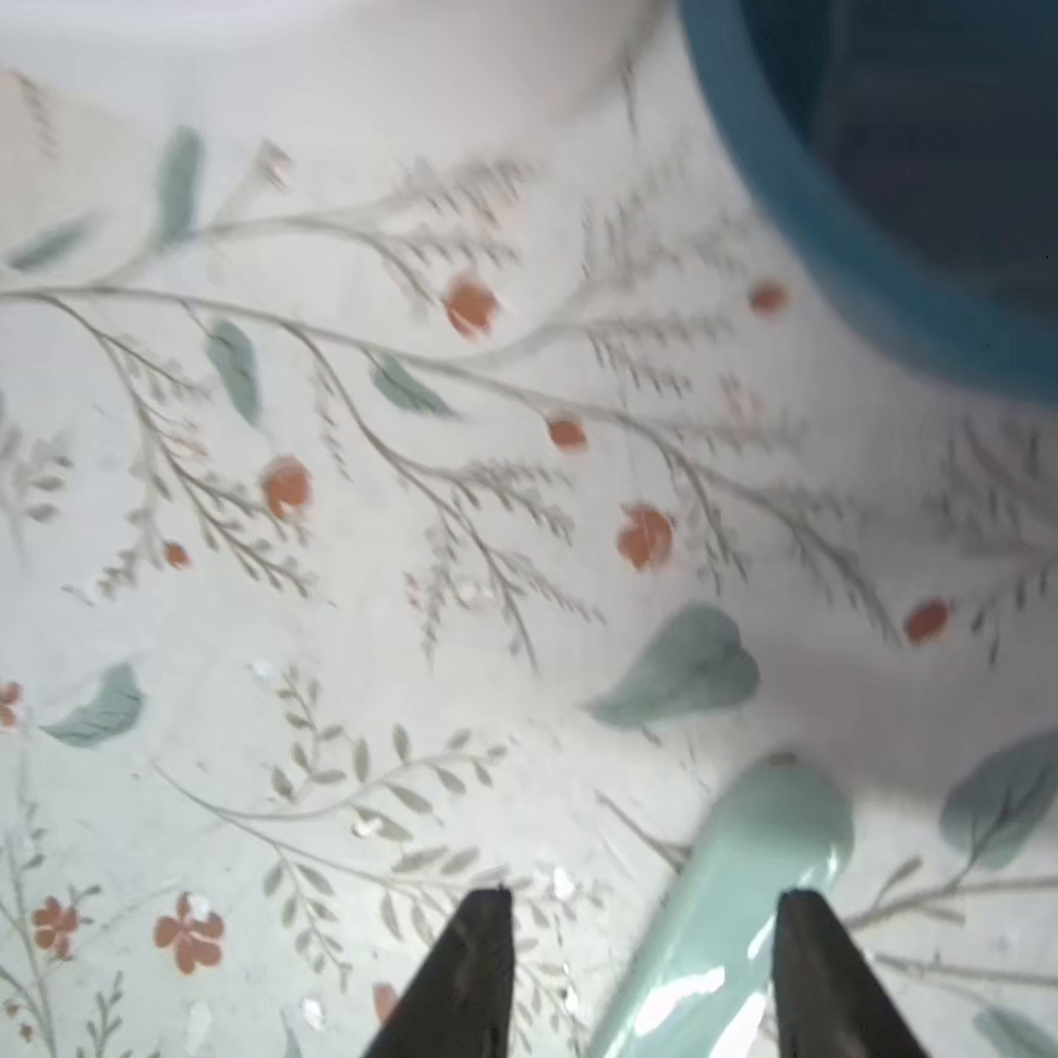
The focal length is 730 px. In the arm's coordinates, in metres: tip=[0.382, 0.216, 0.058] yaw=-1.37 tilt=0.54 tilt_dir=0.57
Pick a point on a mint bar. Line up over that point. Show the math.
Mint bar: pixel (698, 957)
Where the gripper would land: (693, 818)
Error right in the image: about 0.001 m
Error up in the image: about -0.024 m
Image right, in the arm's axes = (cos(yaw), sin(yaw)) = (cos(-1.37), sin(-1.37)) = (0.199, -0.980)
Image up, in the arm's axes = (-sin(yaw), cos(yaw)) = (0.980, 0.199)
Move = error right * image right + error up * image up = 0.001 * (0.199, -0.980) + (-0.024) * (0.980, 0.199) = (-0.023, -0.006) m
New position = tip + move = (0.382, 0.216) + (-0.023, -0.006) = (0.359, 0.210) m
Distance to move = sqrt((-0.023)^2 + (-0.006)^2) = 0.024 m
Lined up already (within 0.02 m)? 0.024 >= 0.02, so no
